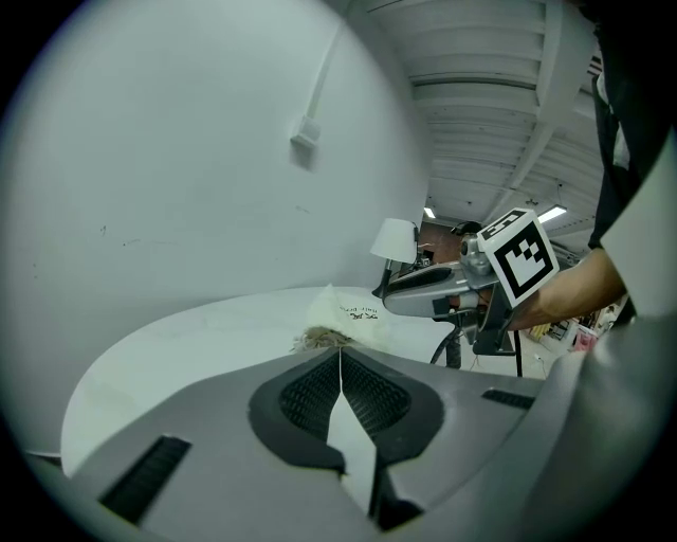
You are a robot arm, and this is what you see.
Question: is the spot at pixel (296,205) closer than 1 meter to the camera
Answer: Yes.

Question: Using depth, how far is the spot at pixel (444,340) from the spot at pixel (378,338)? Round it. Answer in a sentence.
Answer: It comes to 0.32 meters.

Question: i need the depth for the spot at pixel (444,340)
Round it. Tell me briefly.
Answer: Approximately 0.45 meters.

